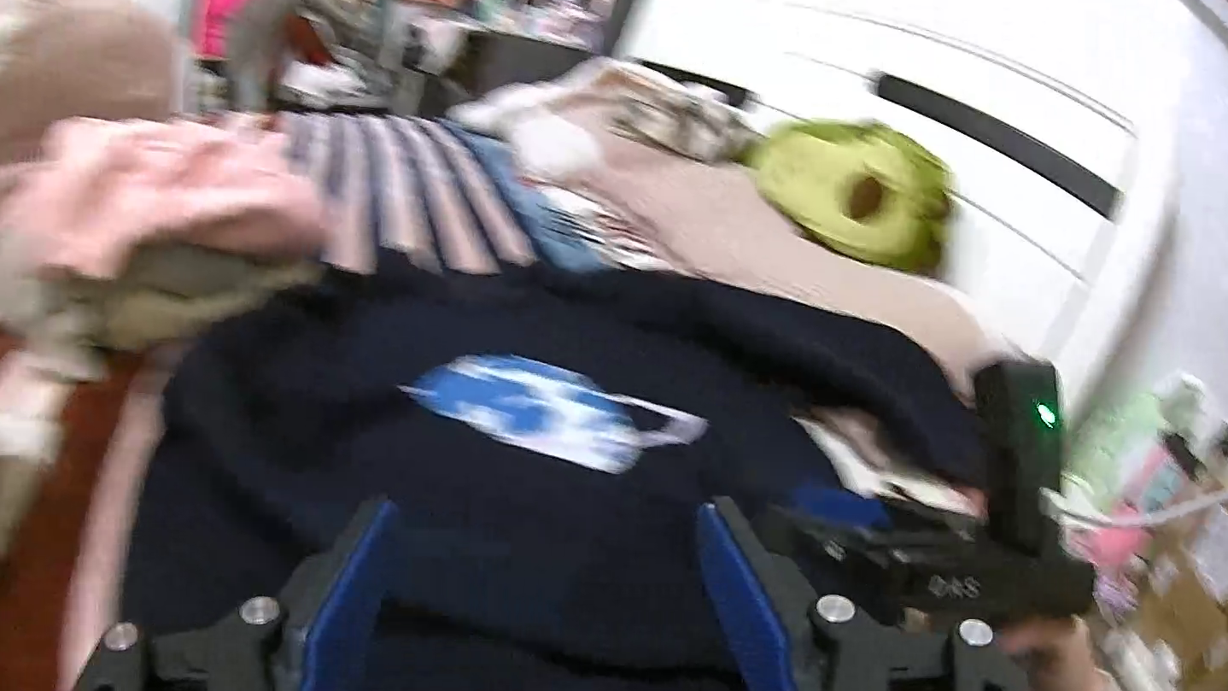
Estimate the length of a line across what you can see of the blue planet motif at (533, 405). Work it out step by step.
True span ≈ 17.8 cm
Edges: (425, 373), (662, 445)
Span in the image = √((662 - 425)² + (445 - 373)²) = 248 px
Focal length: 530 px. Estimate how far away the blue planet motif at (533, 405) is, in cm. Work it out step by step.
Depth = focal length × true span / span in the image = 530 × 17.8 / 248 = 38.0 cm
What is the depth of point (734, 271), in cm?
61.5
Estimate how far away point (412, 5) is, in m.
2.330
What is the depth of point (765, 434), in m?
0.393
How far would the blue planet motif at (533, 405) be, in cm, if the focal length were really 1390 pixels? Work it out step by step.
Depth = focal length × true span / span in the image = 1390 × 17.8 / 248 = 99.8 cm
